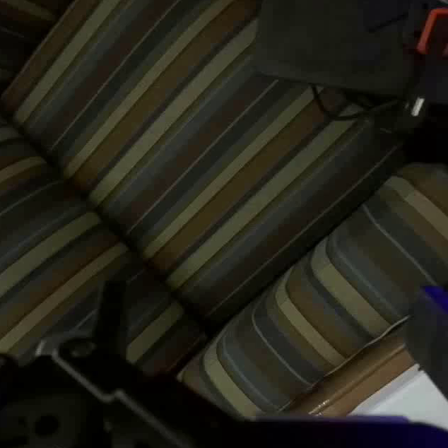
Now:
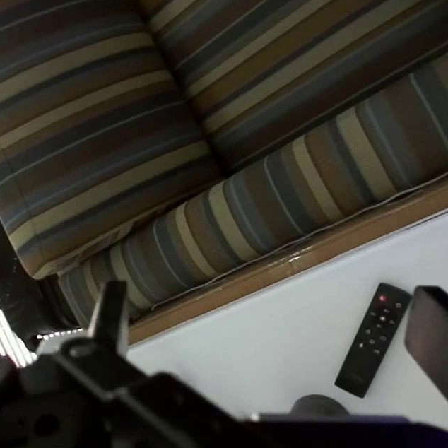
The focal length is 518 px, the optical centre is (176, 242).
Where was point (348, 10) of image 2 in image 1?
[280, 155]
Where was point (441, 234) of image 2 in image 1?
out of view
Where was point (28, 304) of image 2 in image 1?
out of view
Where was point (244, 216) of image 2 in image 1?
[247, 381]
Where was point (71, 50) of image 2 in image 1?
[23, 252]
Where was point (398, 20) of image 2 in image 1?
[327, 155]
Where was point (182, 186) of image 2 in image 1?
[169, 356]
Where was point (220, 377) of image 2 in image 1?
out of view
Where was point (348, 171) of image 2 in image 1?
[338, 316]
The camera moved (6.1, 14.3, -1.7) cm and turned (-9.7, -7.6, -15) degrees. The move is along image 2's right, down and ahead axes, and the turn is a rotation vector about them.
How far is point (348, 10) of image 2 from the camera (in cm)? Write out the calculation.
In image 1: (280, 155)
Lens distortion: small
With the camera's turn undone = (280, 155) rotated by (9.7, 7.6, 15) degrees = (392, 99)
Parallax in y = 99 - 10 = 89 px
Pixels from centre = 99 - 242 = -143 px
Depth = (focal length · move down - pixels from centre · move ahead) / parallax = (518 · 14.3 - (-143) · (-1.7)) / 89 = (7407.4 - 243.1) / 89 = 7164.3 / 89 = 80.5 cm
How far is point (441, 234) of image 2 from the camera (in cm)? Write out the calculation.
In image 1: out of view, so can't triangulate
Depth ≈ 59.1 cm
